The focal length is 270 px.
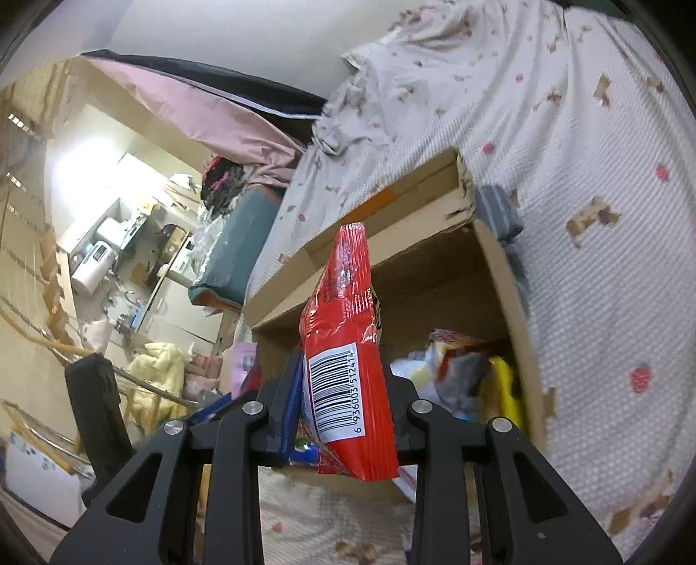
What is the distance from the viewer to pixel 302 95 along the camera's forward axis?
3.354 ft

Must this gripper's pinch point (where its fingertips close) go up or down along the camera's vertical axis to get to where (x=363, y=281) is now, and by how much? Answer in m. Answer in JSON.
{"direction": "up", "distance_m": 0.040}

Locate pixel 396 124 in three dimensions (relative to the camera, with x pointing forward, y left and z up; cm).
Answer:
(67.0, -17.2, 48.7)

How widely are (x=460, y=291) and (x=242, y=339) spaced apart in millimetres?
462

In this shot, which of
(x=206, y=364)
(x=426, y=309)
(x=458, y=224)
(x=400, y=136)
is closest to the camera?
(x=458, y=224)

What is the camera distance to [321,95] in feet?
3.582

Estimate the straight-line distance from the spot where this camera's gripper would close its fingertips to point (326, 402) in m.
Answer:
0.048

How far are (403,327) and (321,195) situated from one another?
0.564 meters

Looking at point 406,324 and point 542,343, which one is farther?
point 406,324

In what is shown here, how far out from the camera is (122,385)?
137.4 centimetres

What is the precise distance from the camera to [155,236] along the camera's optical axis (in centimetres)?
261.3

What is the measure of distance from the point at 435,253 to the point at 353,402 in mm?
138

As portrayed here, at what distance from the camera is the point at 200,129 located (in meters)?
0.836

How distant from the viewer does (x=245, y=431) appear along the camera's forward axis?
0.066 m

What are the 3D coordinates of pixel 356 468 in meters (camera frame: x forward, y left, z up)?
(0.066, -0.006, -0.053)

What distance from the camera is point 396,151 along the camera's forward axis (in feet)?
1.866

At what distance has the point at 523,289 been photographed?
0.218 meters

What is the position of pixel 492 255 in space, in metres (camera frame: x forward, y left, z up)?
(0.143, -0.094, 0.021)

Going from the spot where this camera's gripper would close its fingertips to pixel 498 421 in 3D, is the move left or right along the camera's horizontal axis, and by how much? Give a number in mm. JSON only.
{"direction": "right", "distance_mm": 49}

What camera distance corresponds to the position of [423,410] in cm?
7.5

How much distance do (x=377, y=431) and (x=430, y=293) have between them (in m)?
0.214

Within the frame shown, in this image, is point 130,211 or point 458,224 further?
point 130,211

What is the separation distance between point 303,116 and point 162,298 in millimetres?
2154

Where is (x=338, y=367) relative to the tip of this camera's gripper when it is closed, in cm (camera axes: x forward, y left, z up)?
(-4.3, 0.1, 1.1)

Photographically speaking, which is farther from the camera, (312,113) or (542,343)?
(312,113)

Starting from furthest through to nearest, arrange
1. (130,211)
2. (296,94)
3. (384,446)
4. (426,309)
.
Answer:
(130,211) → (296,94) → (426,309) → (384,446)

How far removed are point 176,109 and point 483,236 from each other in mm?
1238
